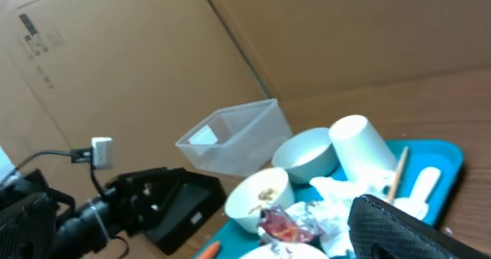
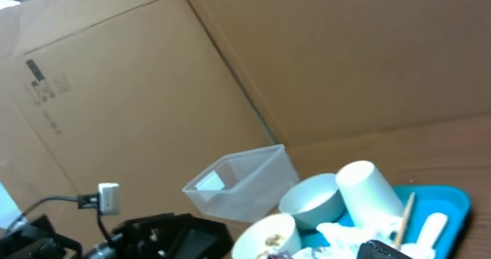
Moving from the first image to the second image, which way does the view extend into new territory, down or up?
Up
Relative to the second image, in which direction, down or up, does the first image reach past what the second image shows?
Down
